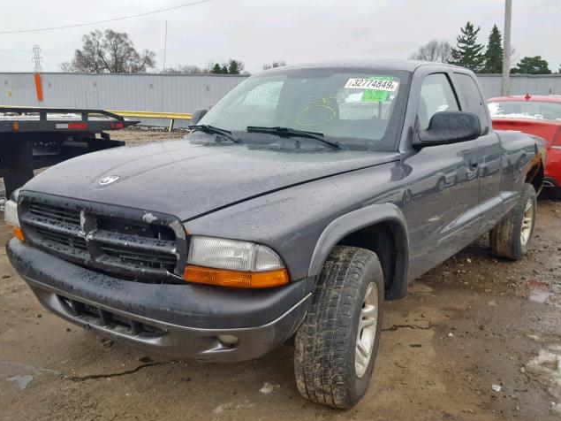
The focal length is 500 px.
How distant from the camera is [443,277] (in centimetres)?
465

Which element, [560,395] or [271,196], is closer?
[271,196]

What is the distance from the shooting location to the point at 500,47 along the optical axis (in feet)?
199

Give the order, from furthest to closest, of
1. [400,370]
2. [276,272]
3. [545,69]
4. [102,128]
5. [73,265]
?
[545,69], [102,128], [400,370], [73,265], [276,272]

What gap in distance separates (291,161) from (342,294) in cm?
75

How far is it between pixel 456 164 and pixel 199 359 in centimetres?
222

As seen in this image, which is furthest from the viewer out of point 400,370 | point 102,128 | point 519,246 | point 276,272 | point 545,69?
point 545,69

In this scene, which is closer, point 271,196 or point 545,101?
point 271,196

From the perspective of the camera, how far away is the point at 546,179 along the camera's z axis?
281 inches

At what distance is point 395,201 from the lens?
2723 millimetres

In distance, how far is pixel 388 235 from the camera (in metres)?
2.87

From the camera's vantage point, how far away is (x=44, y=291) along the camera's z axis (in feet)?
8.31

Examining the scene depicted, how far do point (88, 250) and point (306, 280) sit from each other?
39.9 inches

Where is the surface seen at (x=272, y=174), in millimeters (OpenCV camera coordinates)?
(-37, -168, 2348)

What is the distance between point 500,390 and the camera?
2.75 meters

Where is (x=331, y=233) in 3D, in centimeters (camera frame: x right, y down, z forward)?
(23, 10, 222)

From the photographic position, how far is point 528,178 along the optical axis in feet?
17.2

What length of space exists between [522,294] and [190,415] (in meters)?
3.08

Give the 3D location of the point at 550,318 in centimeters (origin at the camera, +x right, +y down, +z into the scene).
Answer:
(204, 81, 376)

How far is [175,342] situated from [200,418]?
62cm

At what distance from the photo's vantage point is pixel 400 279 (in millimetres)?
2906

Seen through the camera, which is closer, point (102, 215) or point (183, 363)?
point (102, 215)

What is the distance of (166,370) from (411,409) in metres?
1.39
